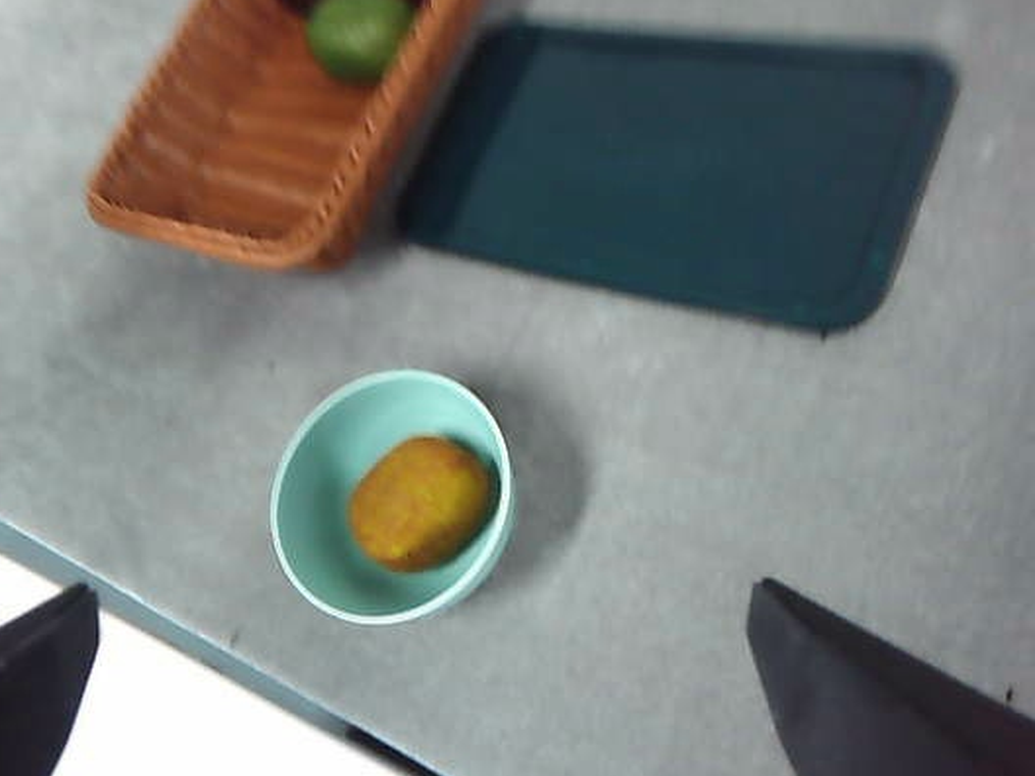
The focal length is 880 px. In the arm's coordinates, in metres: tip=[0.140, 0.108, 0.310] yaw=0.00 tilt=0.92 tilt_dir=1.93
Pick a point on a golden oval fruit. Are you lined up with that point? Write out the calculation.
Golden oval fruit: pixel (422, 502)
Spot straight below the gripper: (721, 771)
Offset right in the picture ≈ -0.112 m
Offset up in the picture ≈ 0.113 m
Picture right, in the arm's axes = (cos(yaw), sin(yaw)) = (cos(0.00), sin(0.00)) = (1.000, 0.000)
Picture up, in the arm's axes = (-sin(yaw), cos(yaw)) = (0.000, 1.000)
Move = offset right × picture right + offset up × picture up = -0.112 × (1.000, 0.000) + 0.113 × (0.000, 1.000) = (-0.112, 0.113) m
New position = tip + move = (0.140, 0.108) + (-0.112, 0.113) = (0.028, 0.221) m
Distance to move = √((-0.112)² + 0.113²) = 0.159 m
Lined up (within 0.02 m)? 0.159 ≥ 0.02, so no
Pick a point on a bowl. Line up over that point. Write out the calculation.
Bowl: pixel (320, 498)
Spot straight below the gripper: (721, 771)
Offset right in the picture ≈ -0.172 m
Offset up in the picture ≈ 0.126 m
Picture right, in the arm's axes = (cos(yaw), sin(yaw)) = (cos(0.00), sin(0.00)) = (1.000, 0.000)
Picture up, in the arm's axes = (-sin(yaw), cos(yaw)) = (0.000, 1.000)
Move = offset right × picture right + offset up × picture up = -0.172 × (1.000, 0.000) + 0.126 × (0.000, 1.000) = (-0.172, 0.126) m
New position = tip + move = (0.140, 0.108) + (-0.172, 0.126) = (-0.032, 0.234) m
Distance to move = √((-0.172)² + 0.126²) = 0.213 m
Already lined up (within 0.02 m)? 0.213 ≥ 0.02, so no
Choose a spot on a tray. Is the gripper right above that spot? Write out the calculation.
Tray: pixel (683, 165)
Spot straight below the gripper: (721, 771)
Offset right in the picture ≈ 0.023 m, after correcting for the viewing angle (in raw pixels, the point is left of the landing spot)
Offset up in the picture ≈ 0.293 m
Picture right, in the arm's axes = (cos(yaw), sin(yaw)) = (cos(0.00), sin(0.00)) = (1.000, 0.000)
Picture up, in the arm's axes = (-sin(yaw), cos(yaw)) = (0.000, 1.000)
Move = offset right × picture right + offset up × picture up = 0.023 × (1.000, 0.000) + 0.293 × (0.000, 1.000) = (0.023, 0.293) m
New position = tip + move = (0.140, 0.108) + (0.023, 0.293) = (0.163, 0.401) m
Distance to move = √(0.023² + 0.293²) = 0.294 m
Lined up (within 0.02 m)? 0.294 ≥ 0.02, so no
